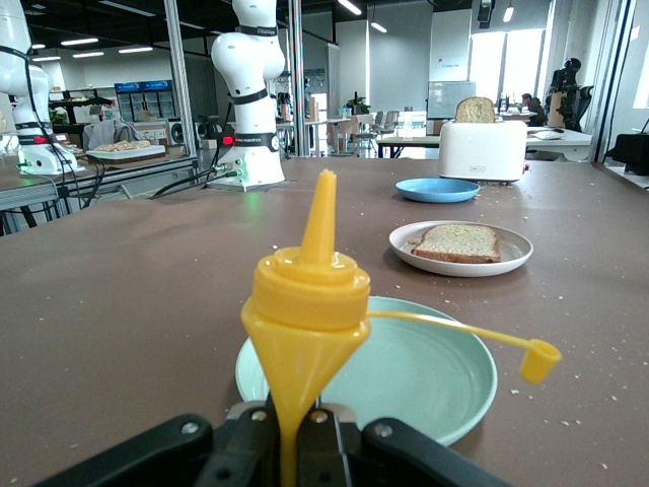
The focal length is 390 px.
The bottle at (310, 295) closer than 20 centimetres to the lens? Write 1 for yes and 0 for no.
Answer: 1
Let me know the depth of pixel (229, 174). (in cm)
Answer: 109.3 centimetres
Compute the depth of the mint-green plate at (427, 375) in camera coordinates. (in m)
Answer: 0.316 metres
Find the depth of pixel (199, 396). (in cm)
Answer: 30.7 centimetres
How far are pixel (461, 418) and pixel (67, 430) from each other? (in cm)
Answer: 27.5 centimetres
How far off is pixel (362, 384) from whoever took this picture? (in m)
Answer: 0.310 metres
